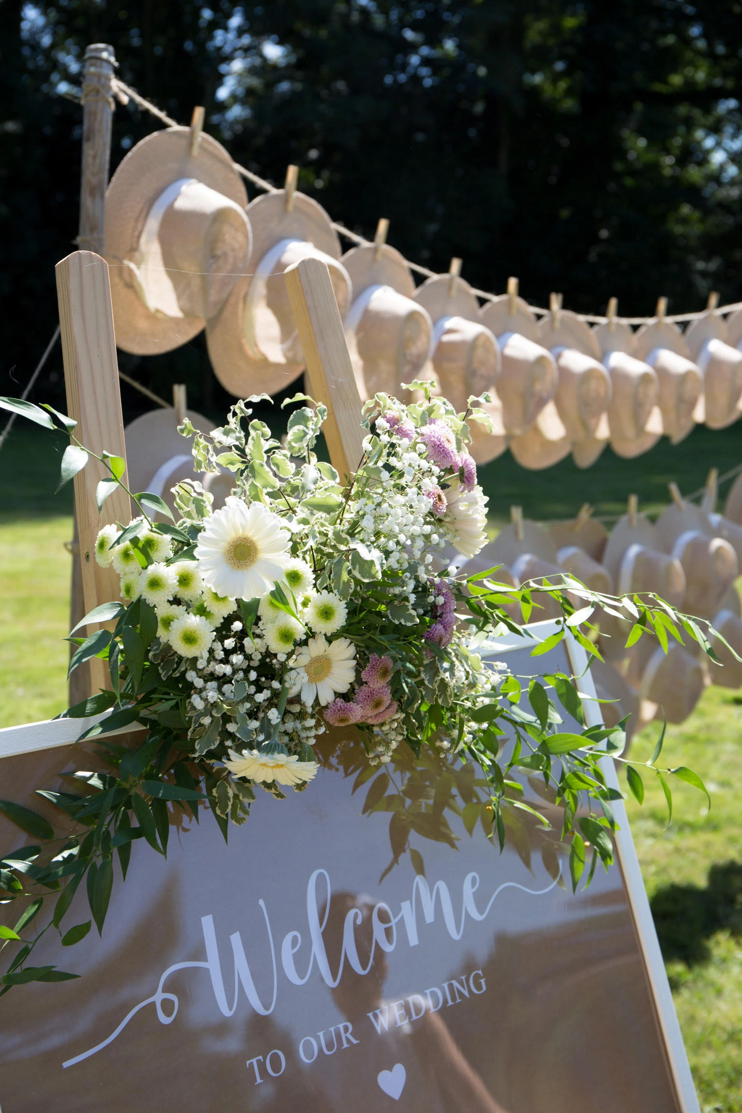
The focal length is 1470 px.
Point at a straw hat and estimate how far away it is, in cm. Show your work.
Pixel: (174, 238)
Edge pixels: (156, 354), (189, 129)
Size in the image = √((189 − 156)² + (354 − 129)²) = 227 px
Actual size ≈ 30.4 cm
Depth = focal length × actual size / size in the image = 1470 × 30.4 / 227 = 196.9 cm
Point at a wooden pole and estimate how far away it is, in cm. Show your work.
Pixel: (91, 243)
Edge pixels: (74, 701), (100, 42)
Size in the image = √((100 − 74)² + (701 − 42)²) = 660 px
Actual size ≈ 90.8 cm
Depth = focal length × actual size / size in the image = 1470 × 90.8 / 660 = 202.2 cm
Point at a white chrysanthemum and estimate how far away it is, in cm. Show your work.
Pixel: (243, 549)
Edge pixels: (236, 598), (250, 503)
Size in the image = √((250 − 236)² + (598 − 503)²) = 96 px
Actual size ≈ 9.4 cm
Depth = focal length × actual size / size in the image = 1470 × 9.4 / 96 = 143.9 cm
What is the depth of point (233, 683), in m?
1.49
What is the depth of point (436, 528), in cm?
161.9
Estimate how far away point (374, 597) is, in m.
1.57
